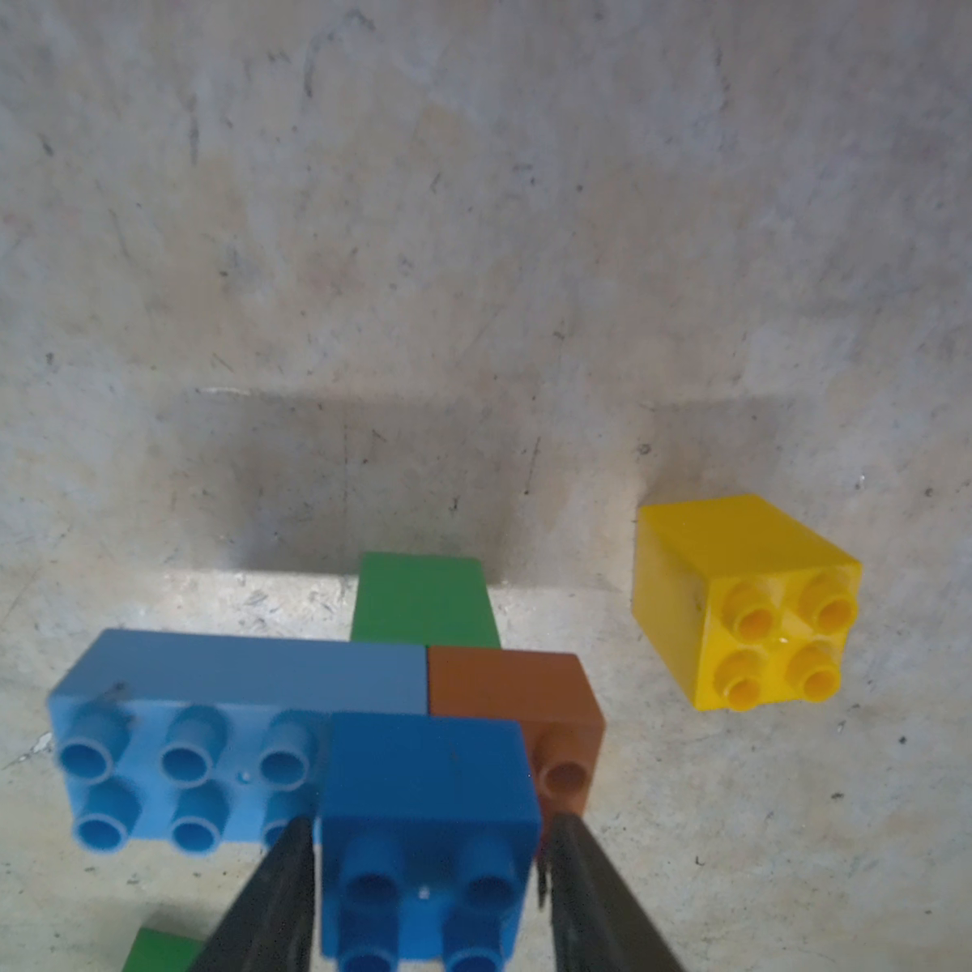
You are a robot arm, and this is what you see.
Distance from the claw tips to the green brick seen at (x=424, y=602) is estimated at 4.7 cm.
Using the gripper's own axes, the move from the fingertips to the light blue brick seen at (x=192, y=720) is 4.3 cm to the left, 1.7 cm up and 0.6 cm forward.
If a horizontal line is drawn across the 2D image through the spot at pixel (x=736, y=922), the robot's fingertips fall above it.
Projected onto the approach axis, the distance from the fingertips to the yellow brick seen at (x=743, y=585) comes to 3.3 cm.
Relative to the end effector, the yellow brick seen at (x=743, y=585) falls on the right.
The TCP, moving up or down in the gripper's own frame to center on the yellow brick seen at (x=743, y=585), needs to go 2.6 cm up.
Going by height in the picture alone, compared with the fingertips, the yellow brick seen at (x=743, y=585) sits higher.
